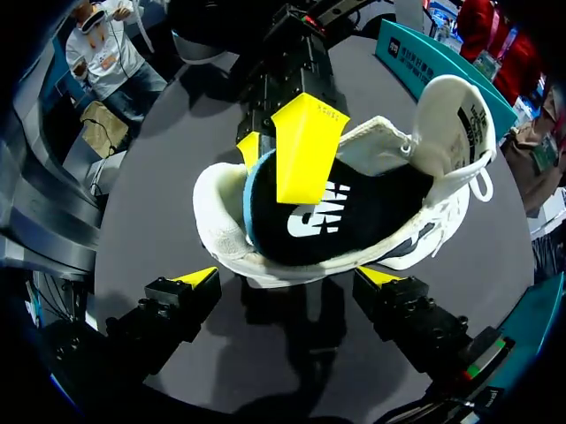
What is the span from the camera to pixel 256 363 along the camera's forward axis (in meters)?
0.14

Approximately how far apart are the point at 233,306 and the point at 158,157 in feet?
0.82

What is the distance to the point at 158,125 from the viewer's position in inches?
11.08

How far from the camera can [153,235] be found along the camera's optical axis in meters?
0.19

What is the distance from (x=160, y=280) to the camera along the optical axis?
69 mm

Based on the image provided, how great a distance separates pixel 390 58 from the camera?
339mm

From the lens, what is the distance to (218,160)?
23.5 cm

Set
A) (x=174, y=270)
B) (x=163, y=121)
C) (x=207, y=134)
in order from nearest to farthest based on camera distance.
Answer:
1. (x=174, y=270)
2. (x=207, y=134)
3. (x=163, y=121)

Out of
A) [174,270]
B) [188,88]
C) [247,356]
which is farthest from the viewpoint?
[188,88]

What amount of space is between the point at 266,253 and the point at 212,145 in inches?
8.31

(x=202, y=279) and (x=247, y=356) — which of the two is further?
(x=247, y=356)

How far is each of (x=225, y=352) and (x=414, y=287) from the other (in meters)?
0.18

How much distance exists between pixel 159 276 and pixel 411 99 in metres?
0.54

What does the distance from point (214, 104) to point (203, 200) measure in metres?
0.30

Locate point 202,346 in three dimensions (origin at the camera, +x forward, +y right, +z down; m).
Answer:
(0.140, -0.089, 0.151)

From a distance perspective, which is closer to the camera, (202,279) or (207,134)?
(202,279)

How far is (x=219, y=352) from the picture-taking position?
139 millimetres

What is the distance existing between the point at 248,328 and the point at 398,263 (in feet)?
0.53

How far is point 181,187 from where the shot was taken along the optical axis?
219mm

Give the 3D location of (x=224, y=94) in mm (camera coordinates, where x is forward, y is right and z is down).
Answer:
(303, -122, -210)

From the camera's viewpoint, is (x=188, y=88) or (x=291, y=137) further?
(x=188, y=88)

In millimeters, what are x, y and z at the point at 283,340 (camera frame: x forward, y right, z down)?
(146, -4, 132)

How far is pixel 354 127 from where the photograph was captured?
0.834 ft
